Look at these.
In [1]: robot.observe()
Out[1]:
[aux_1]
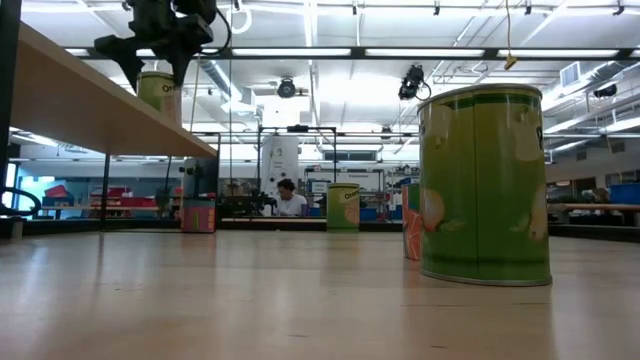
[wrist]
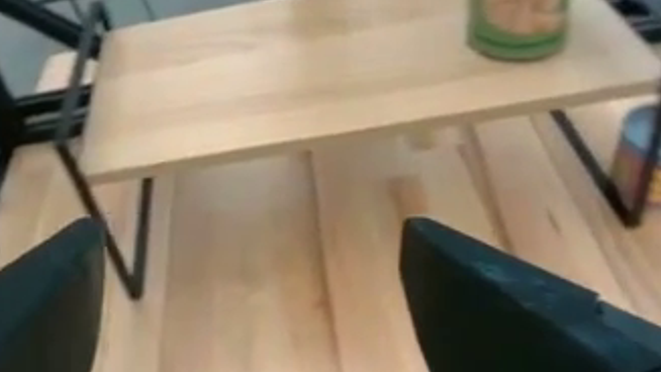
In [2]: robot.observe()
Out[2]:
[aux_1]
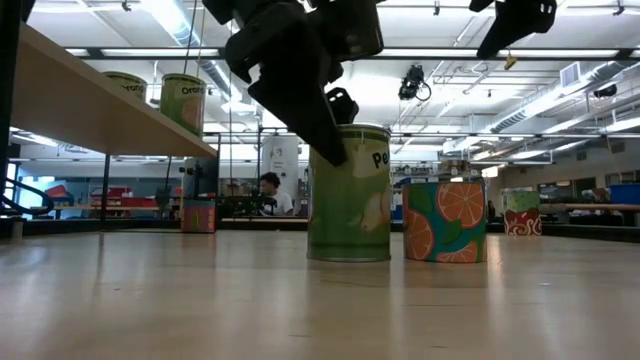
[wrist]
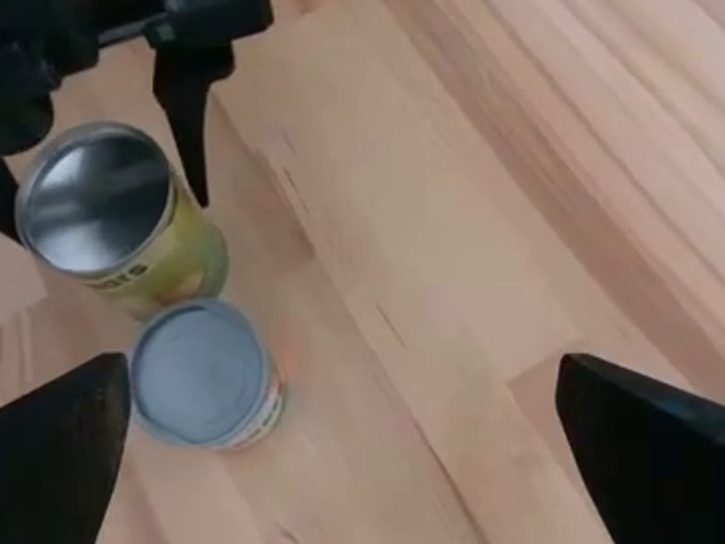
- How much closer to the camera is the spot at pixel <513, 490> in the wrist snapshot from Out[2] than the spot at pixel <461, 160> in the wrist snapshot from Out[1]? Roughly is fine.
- 32 cm
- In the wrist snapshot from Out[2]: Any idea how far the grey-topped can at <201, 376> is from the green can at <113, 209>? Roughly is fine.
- 8 cm
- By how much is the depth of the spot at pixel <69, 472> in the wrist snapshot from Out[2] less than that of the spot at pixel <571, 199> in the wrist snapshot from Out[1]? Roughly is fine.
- 51 cm
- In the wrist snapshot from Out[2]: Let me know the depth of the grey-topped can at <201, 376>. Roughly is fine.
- 28 cm
